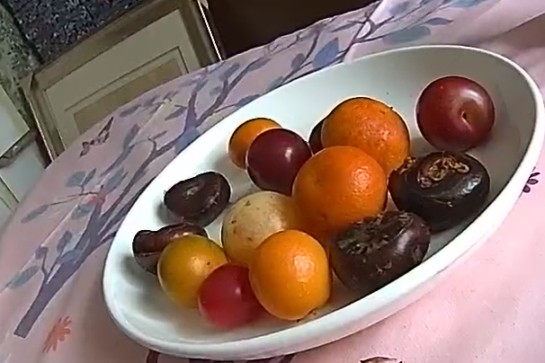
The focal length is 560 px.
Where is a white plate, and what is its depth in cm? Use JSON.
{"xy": [395, 75], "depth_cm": 35.8}
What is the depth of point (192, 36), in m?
1.181
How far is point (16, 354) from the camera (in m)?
0.358
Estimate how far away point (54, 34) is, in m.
1.416
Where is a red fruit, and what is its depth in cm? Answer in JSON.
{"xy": [455, 107], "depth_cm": 26.4}
